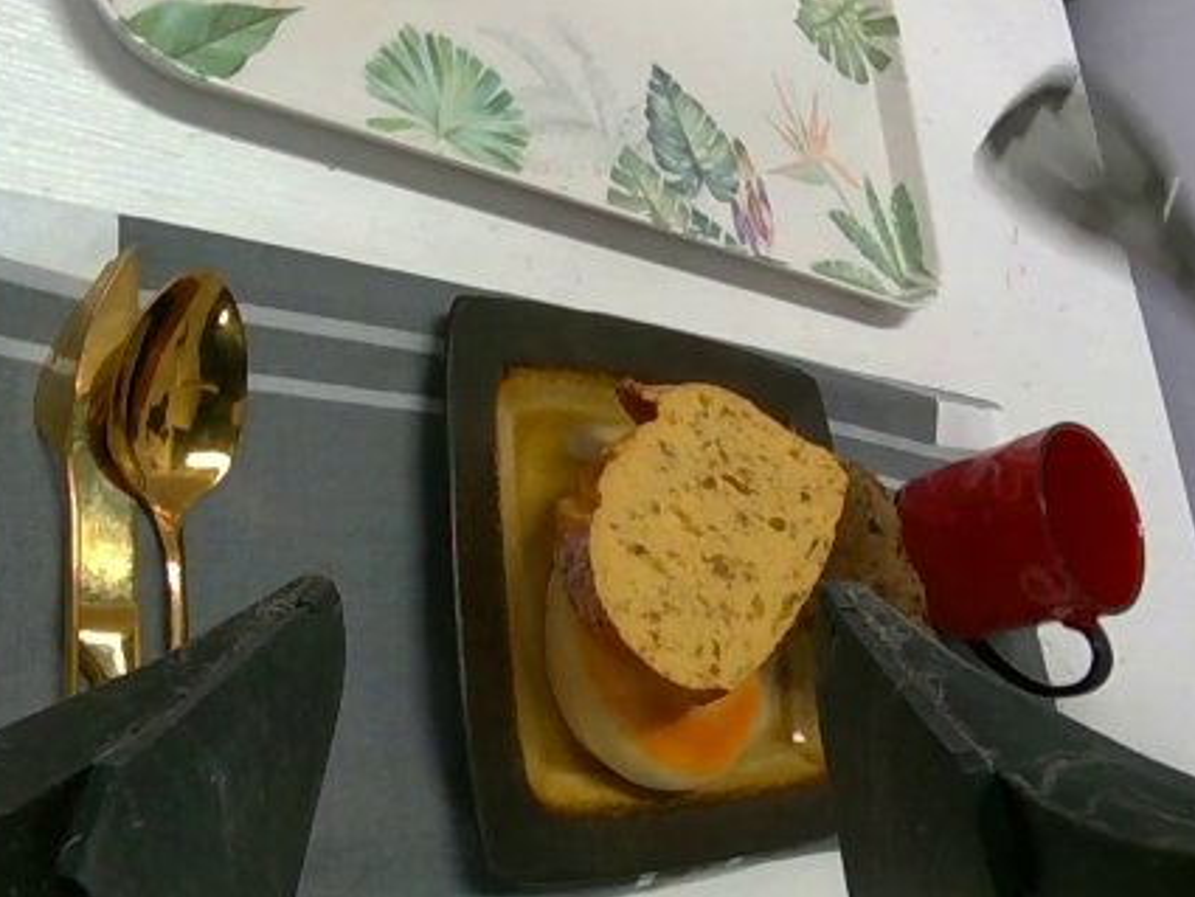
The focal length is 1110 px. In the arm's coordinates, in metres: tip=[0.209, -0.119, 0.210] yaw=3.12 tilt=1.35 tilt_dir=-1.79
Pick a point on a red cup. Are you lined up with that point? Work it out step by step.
Red cup: pixel (1019, 532)
Spot straight below the gripper: (106, 760)
Error right in the picture: about 0.337 m
Error up in the picture: about 0.120 m
Picture right, in the arm's axes = (cos(yaw), sin(yaw)) = (cos(3.12), sin(3.12)) = (-1.000, 0.022)
Picture up, in the arm's axes = (-sin(yaw), cos(yaw)) = (-0.022, -1.000)
Move = error right * picture right + error up * picture up = 0.337 * (-1.000, 0.022) + 0.120 * (-0.022, -1.000) = (-0.340, -0.113) m
Goal = tip + move = (0.209, -0.119) + (-0.340, -0.113) = (-0.131, -0.232) m
Length of the move = sqrt((-0.340)^2 + (-0.113)^2) = 0.358 m
Lined up (within 0.02 m)? 0.358 >= 0.02, so no
